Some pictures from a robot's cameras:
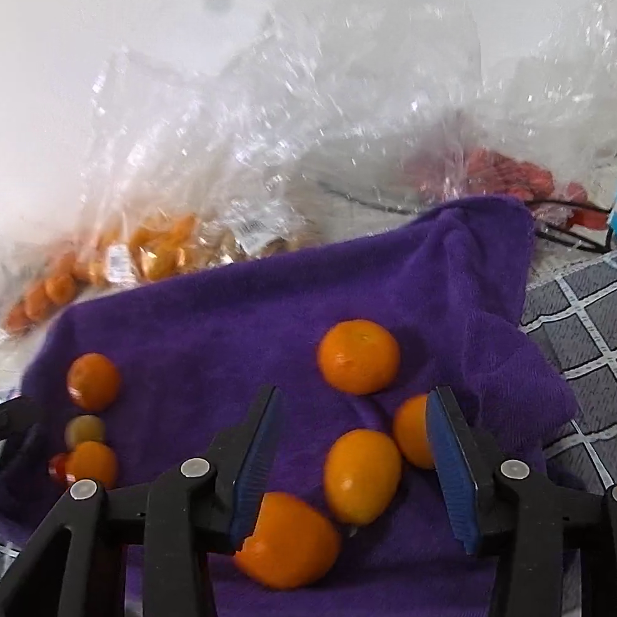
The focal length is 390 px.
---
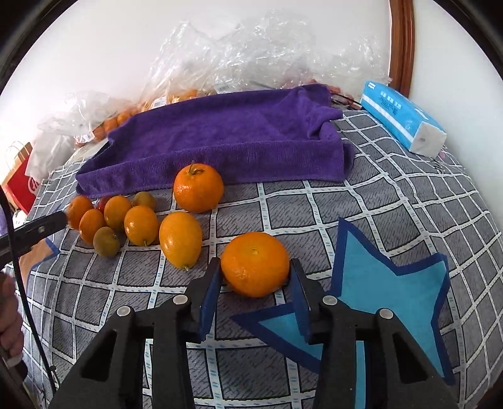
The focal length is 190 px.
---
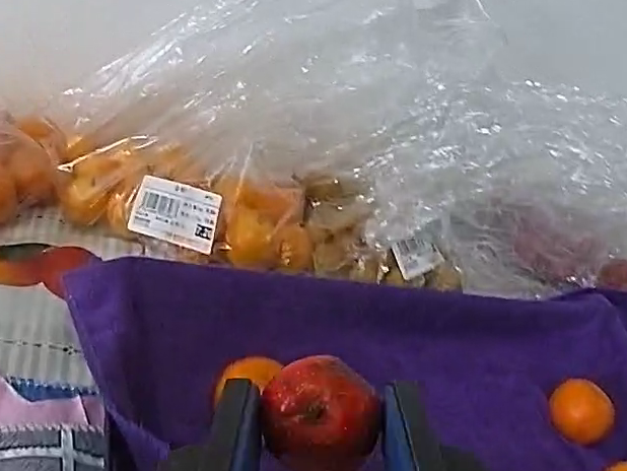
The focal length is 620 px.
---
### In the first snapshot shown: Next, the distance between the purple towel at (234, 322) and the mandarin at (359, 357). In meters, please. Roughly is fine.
I get 0.12 m.

